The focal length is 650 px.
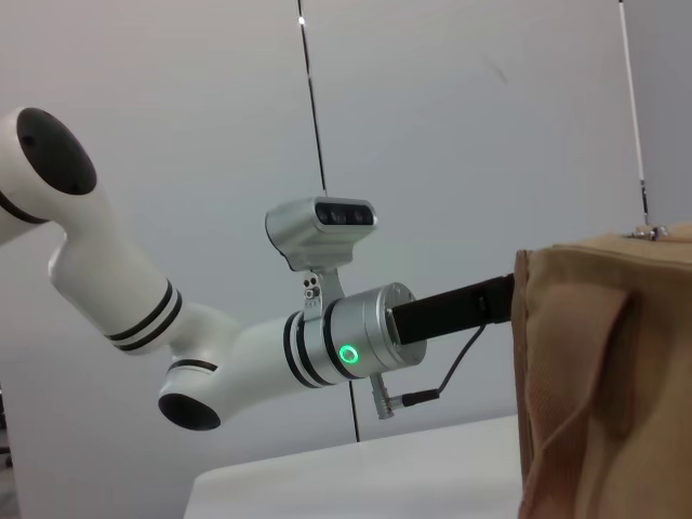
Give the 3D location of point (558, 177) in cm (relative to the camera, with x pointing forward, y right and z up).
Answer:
(84.4, 26.3, 10.7)

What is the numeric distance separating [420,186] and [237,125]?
23.7 centimetres

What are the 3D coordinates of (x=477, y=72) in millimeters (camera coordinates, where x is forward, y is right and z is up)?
(823, 155, 235)

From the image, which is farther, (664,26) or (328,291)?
(664,26)

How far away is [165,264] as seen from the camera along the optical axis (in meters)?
0.80

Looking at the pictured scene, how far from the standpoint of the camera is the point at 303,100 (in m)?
0.80

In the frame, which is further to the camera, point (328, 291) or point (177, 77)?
point (177, 77)

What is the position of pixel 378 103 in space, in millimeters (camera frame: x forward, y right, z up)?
(812, 32, 196)

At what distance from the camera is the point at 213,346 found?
1.782ft

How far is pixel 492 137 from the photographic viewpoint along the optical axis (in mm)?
831

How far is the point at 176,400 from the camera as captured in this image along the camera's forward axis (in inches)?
21.04

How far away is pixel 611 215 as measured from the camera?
853 mm

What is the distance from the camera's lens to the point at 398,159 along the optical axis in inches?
32.27

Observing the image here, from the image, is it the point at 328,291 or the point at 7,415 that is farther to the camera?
the point at 7,415

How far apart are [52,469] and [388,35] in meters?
0.67

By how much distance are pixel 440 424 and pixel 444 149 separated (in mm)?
355

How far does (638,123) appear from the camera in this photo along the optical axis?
844mm

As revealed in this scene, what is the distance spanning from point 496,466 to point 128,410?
0.44 meters

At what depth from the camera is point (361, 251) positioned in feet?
2.71

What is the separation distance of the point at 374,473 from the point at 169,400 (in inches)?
11.70

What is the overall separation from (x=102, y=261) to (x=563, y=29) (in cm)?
63.9
